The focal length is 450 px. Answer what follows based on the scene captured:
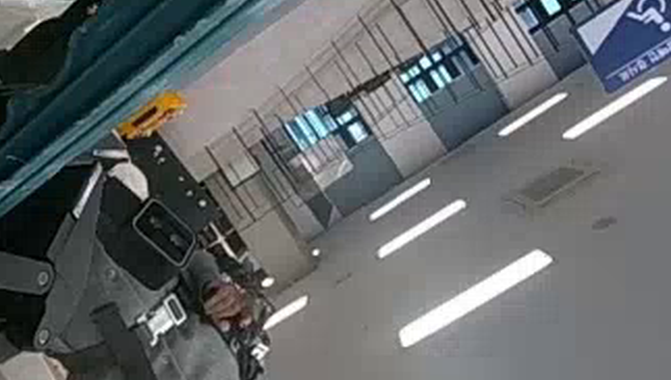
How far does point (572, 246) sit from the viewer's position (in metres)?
3.501

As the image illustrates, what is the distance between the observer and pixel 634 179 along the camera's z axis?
12.402 feet

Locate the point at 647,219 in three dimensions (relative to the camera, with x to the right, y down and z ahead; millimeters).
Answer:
(2131, 198, 3217)

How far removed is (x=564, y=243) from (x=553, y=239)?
0.149m

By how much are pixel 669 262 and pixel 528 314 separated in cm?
85.3

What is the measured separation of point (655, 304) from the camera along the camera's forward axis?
251.3 cm

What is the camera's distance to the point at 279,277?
22.610 feet

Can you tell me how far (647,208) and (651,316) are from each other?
3.838 ft

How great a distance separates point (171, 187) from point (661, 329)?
3.282 m

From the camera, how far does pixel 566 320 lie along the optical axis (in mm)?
2818

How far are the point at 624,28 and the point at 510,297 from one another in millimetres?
2132

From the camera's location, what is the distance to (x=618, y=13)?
3.323 meters

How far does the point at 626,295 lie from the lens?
2.691 meters

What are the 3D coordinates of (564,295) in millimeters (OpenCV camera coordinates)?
(1480, 690, 3037)

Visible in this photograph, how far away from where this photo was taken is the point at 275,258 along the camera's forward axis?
683.2 centimetres

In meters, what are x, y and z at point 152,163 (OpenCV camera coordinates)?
(-1.461, -0.216, 3.504)

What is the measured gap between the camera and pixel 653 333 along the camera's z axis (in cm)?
234.8
